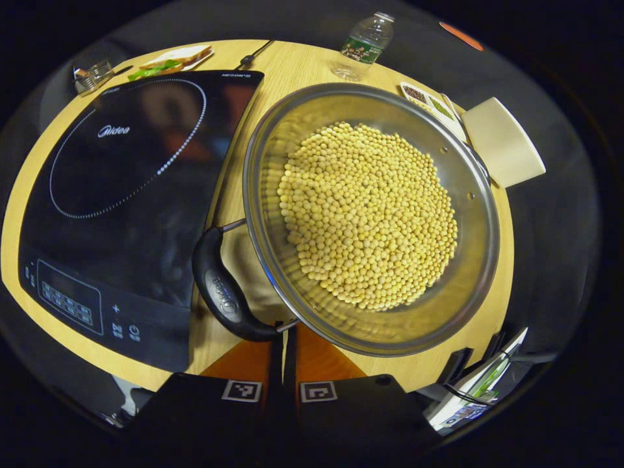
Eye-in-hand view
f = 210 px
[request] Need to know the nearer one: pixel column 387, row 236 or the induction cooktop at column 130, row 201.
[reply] The induction cooktop at column 130, row 201
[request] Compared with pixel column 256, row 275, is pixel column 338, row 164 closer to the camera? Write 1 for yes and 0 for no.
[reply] 0
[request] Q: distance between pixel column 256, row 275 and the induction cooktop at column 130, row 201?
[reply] Approximately 4.4in
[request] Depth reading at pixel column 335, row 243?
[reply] Approximately 6.3in
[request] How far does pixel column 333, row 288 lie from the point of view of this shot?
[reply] Approximately 6.0in
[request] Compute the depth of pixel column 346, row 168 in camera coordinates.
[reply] Approximately 6.9in
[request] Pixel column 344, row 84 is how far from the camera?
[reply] Approximately 5.2in
